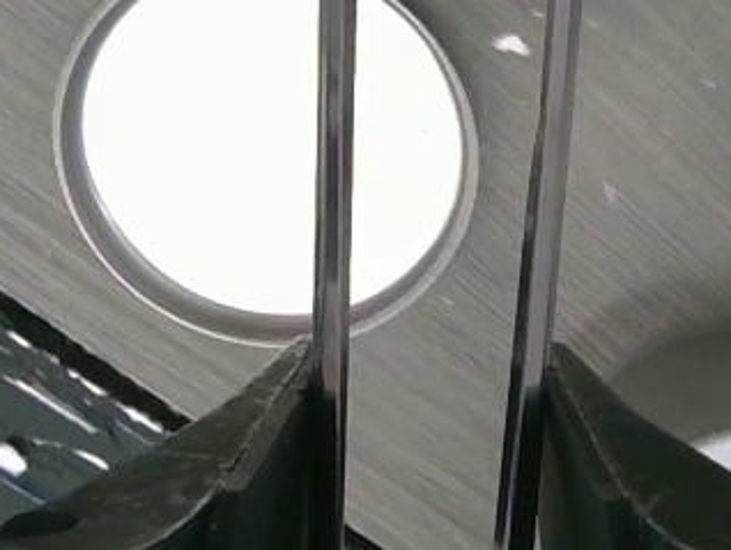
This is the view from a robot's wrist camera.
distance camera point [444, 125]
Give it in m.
about 0.302 metres
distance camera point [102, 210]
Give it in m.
about 0.324 metres
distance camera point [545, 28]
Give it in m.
about 0.286 metres
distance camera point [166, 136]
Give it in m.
about 0.313 metres
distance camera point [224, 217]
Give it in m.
about 0.325 metres
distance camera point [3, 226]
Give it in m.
about 0.334 metres
